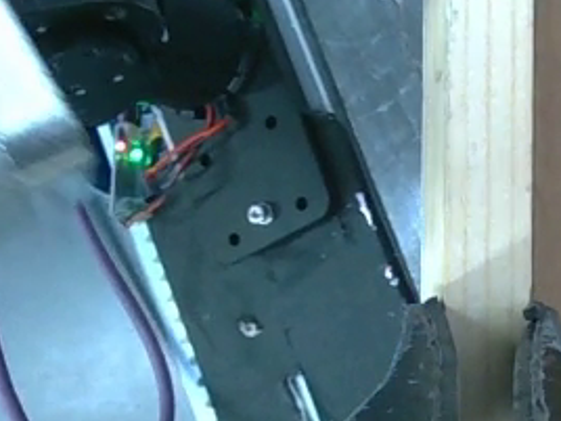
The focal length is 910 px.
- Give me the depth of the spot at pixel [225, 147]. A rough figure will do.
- ~44 cm.
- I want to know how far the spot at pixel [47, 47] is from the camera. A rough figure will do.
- ~32 cm.
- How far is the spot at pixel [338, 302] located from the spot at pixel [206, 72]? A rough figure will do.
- ~11 cm.
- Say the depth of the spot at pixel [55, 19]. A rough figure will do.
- ~32 cm.
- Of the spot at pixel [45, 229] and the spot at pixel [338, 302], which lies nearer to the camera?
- The spot at pixel [338, 302].
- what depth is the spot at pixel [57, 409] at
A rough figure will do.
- ~51 cm.
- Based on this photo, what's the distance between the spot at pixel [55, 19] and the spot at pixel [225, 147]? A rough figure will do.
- ~13 cm.
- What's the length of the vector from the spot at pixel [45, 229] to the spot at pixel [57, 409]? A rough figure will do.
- ~9 cm.
